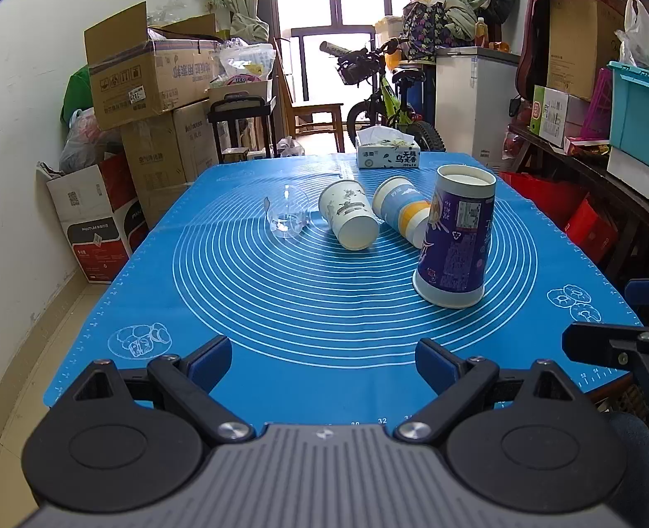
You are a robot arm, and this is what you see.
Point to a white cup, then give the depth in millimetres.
(348, 220), 346 mm
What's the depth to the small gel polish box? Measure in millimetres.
small gel polish box not visible
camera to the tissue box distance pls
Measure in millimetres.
~601 mm
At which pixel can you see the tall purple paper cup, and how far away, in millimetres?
(455, 238), 251 mm
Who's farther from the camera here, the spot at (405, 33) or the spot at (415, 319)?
the spot at (405, 33)
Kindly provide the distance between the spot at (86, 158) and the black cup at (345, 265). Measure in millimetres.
not in this picture
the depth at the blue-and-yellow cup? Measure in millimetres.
~359 mm
